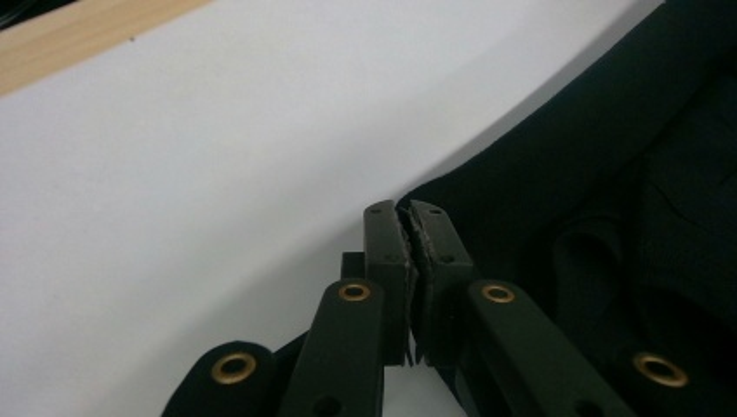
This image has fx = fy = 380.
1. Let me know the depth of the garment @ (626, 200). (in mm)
Approx. 206 mm.
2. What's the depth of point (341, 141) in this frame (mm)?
Approx. 219 mm.
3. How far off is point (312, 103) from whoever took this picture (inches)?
Approx. 9.1 in.
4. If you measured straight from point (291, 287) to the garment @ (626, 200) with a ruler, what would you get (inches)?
Approx. 7.3 in.
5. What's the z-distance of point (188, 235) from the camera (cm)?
Approx. 19.0 cm.
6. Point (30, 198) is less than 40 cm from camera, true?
Yes.
